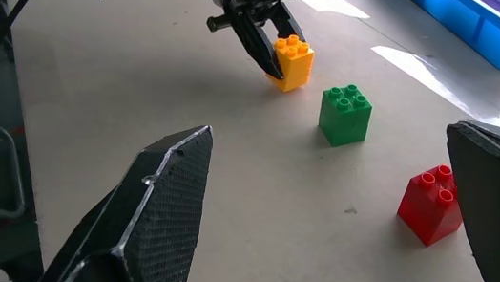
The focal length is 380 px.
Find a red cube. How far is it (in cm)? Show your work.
Location: (430, 204)
Opposite edges: (416, 175), (446, 235)
Size in pixels = √((446 − 416)² + (235 − 175)²) = 67 px
Physical size ≈ 4.3 cm
Depth = focal length × physical size / size in pixels = 380 × 4.3 / 67 = 24.4 cm
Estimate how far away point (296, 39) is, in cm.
36.1
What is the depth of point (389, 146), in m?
0.318
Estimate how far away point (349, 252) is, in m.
0.237
